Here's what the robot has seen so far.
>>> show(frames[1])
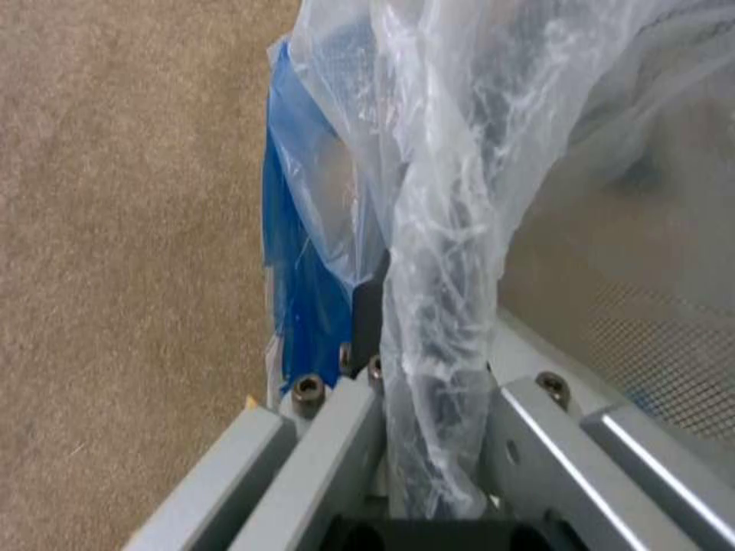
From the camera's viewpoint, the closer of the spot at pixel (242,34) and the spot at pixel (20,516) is the spot at pixel (20,516).
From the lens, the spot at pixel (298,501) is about 6.6 centimetres away.
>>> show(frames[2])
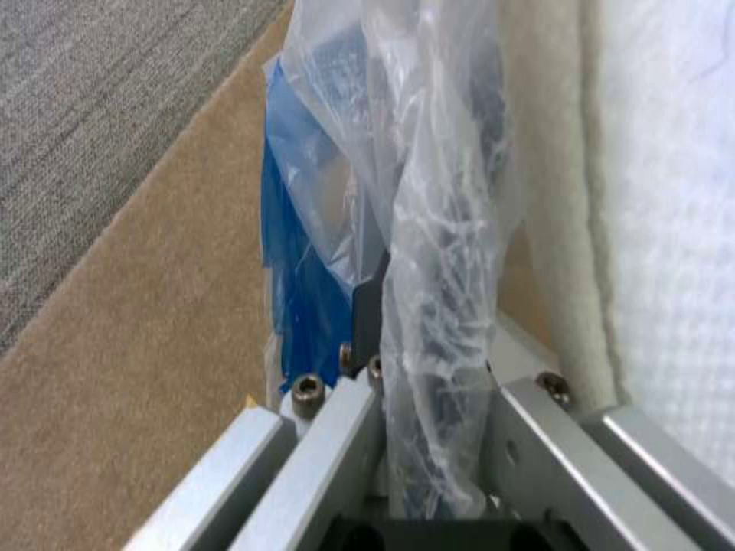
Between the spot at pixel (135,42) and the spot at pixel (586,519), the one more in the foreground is the spot at pixel (586,519).
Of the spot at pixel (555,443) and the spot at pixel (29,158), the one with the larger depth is the spot at pixel (29,158).
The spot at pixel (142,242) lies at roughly 47.2 centimetres from the camera.
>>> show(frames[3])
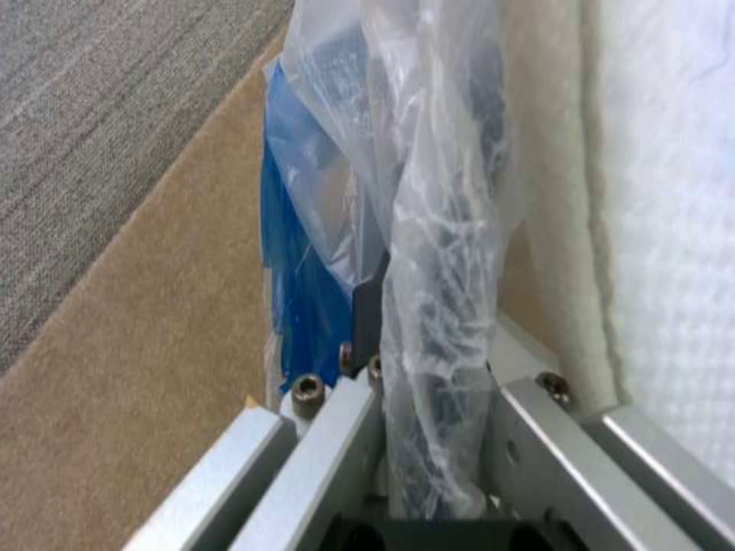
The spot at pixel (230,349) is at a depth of 46.3 centimetres.
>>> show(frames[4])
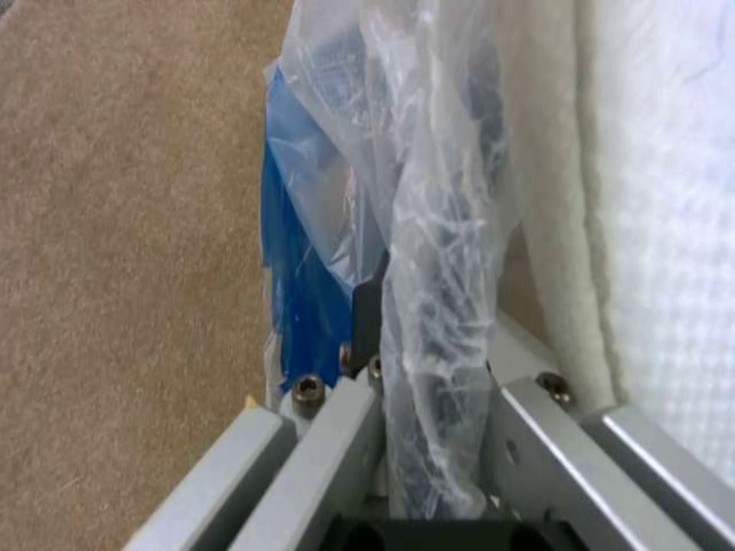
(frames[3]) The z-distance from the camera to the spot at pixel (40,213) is 46.1 centimetres.
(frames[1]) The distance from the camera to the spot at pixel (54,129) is 39.6 centimetres.
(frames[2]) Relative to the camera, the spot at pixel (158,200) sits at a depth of 49.5 centimetres.
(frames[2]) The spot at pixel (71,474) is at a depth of 37.9 centimetres.
